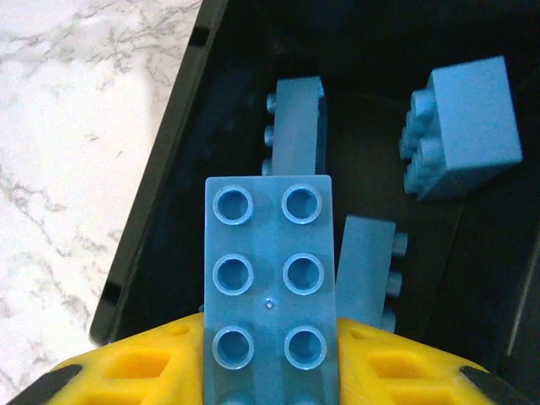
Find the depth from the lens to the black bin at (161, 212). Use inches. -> Approximately 4.3 inches.
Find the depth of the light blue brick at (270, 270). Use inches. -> Approximately 3.1 inches.
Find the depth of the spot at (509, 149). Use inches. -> Approximately 3.6 inches.
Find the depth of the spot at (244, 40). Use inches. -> Approximately 5.0 inches.
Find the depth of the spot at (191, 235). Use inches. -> Approximately 5.2 inches.
